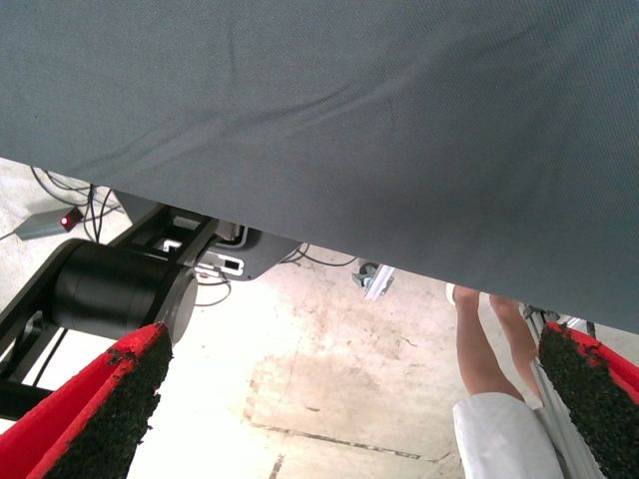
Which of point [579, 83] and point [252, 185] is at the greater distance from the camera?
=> point [252, 185]
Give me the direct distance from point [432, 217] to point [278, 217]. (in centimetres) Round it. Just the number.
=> 9
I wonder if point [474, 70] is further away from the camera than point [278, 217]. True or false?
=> False.
